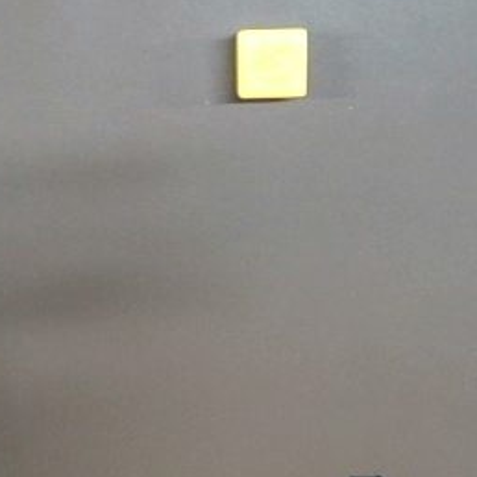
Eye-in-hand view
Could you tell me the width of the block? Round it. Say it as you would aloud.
Five centimetres.
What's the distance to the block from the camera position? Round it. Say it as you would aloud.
Fifty-three centimetres.
